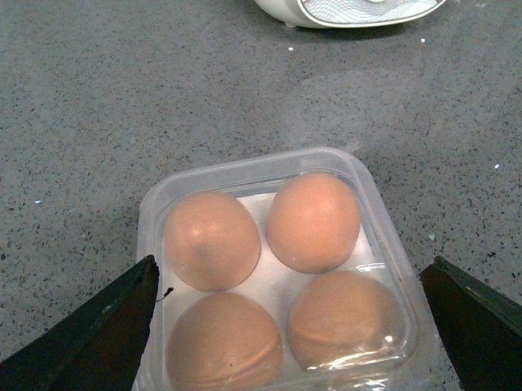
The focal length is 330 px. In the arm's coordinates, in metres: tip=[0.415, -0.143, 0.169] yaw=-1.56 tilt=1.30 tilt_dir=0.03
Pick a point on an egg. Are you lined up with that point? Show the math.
Egg: at (314, 215)
Where the gripper would land if lowered vertically: (287, 302)
Offset right in the image ≈ 0.012 m
Offset up in the image ≈ 0.031 m
Image right, in the arm's axes = (cos(yaw), sin(yaw)) = (cos(-1.56), sin(-1.56)) = (0.011, -1.000)
Image up, in the arm's axes = (-sin(yaw), cos(yaw)) = (1.000, 0.011)
Move = offset right × image right + offset up × image up = 0.012 × (0.011, -1.000) + 0.031 × (1.000, 0.011) = (0.031, -0.012) m
Target = tip + move = (0.415, -0.143) + (0.031, -0.012) = (0.446, -0.155) m
Length of the move = √(0.031² + (-0.012)²) = 0.033 m
Lined up (within 0.02 m)? 0.033 ≥ 0.02, so no
